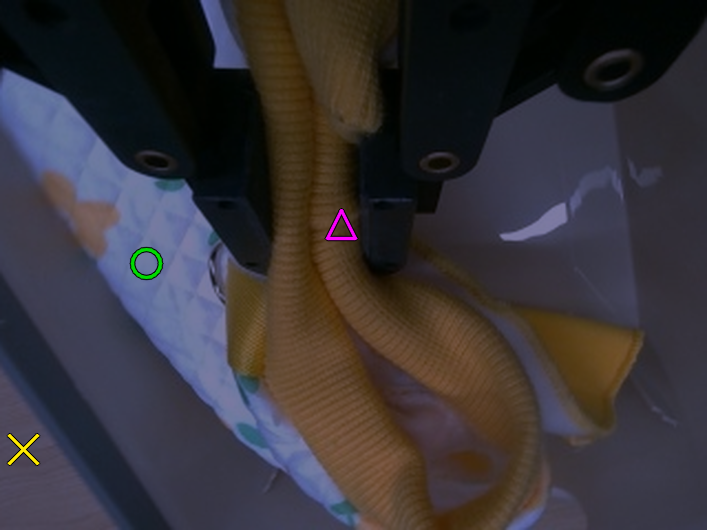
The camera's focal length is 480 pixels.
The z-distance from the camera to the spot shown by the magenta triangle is 9cm.
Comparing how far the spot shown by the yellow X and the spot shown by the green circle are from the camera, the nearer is the spot shown by the green circle.
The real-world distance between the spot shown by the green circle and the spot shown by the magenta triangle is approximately 8cm.
